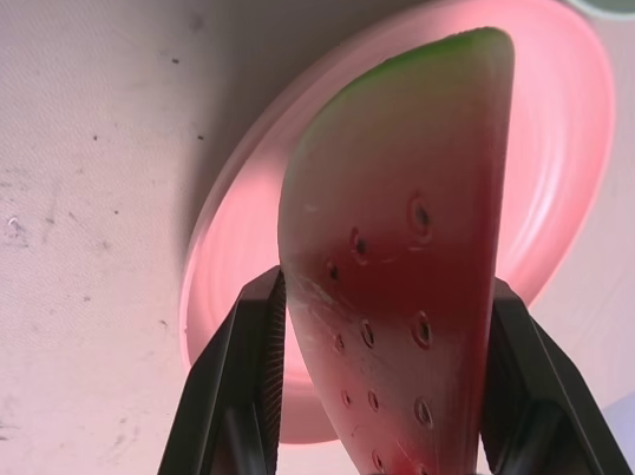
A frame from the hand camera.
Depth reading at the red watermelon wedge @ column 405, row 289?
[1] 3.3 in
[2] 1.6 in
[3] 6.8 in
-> 1
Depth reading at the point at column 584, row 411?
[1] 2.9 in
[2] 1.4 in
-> 1
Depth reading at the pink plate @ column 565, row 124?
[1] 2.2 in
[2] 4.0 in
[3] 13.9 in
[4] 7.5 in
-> 4
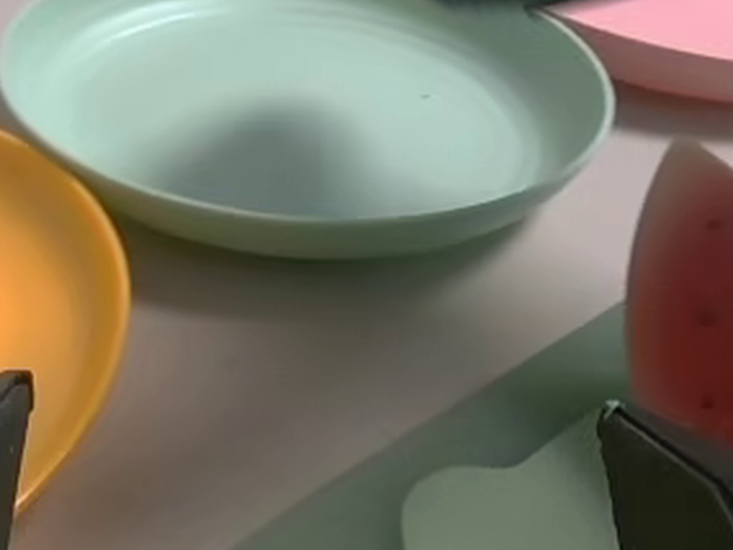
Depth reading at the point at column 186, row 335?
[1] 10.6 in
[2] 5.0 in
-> 1
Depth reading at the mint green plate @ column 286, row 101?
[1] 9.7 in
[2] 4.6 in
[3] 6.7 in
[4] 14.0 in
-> 4
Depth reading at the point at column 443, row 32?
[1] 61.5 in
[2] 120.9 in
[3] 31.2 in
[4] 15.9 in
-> 4
